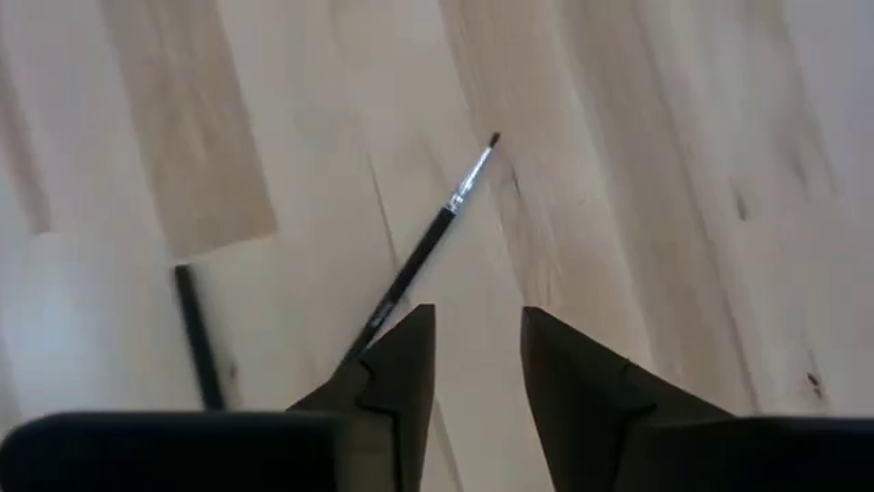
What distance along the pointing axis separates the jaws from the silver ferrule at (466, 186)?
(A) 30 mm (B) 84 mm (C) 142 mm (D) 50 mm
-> B
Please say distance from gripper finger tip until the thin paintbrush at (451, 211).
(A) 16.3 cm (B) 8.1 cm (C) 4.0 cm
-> B
